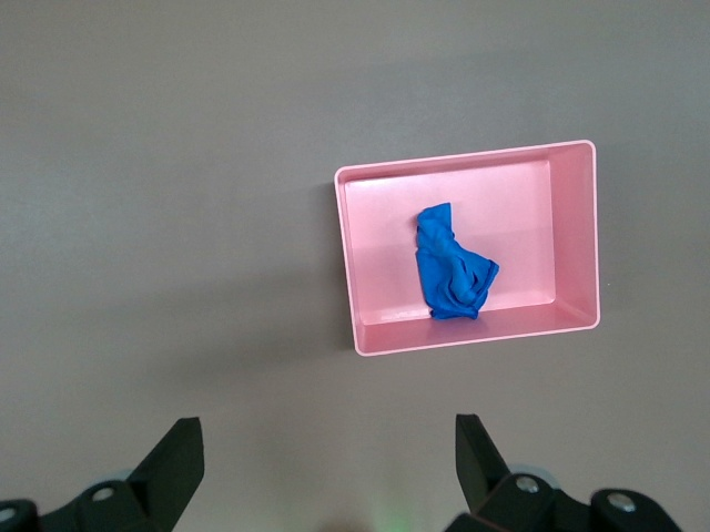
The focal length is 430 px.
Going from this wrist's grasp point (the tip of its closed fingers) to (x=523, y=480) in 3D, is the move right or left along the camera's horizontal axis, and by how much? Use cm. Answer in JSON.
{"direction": "right", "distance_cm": 5.2}

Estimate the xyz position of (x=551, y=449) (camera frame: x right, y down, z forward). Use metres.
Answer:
(0.310, 0.290, 0.679)

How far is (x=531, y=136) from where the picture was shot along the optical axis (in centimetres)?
60.0

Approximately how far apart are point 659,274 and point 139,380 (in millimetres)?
799

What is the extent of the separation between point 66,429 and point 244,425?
10.87 inches

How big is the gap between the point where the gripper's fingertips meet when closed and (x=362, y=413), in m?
0.526

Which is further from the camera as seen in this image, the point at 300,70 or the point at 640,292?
the point at 640,292

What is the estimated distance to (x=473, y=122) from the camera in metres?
0.596

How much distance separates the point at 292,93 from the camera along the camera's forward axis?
0.584m

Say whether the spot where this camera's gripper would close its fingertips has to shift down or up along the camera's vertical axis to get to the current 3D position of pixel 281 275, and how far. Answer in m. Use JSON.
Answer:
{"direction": "up", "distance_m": 0.049}

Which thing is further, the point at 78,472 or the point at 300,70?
the point at 78,472

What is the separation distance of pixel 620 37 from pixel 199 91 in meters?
0.580

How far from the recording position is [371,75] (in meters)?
0.583

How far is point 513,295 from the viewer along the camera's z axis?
638mm

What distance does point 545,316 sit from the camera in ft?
1.966

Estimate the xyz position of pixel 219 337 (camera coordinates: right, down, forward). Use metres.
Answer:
(-0.206, 0.104, 0.638)

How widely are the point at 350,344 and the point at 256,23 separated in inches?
18.26

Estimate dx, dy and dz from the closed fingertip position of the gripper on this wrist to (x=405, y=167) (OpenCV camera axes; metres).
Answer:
(0.073, -0.190, 0.397)

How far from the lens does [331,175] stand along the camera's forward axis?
1.981 ft

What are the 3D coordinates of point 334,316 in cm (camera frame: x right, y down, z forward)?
(-3.4, 7.2, 63.7)

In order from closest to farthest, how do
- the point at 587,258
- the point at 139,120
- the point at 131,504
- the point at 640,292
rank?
the point at 131,504 < the point at 587,258 < the point at 139,120 < the point at 640,292

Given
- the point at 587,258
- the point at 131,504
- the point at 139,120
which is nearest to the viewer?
the point at 131,504

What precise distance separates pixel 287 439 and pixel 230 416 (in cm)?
9.6

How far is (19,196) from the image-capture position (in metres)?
0.599

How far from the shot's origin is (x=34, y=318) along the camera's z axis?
627 mm

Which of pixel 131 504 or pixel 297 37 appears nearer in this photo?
pixel 131 504

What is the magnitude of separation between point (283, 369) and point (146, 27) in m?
0.511
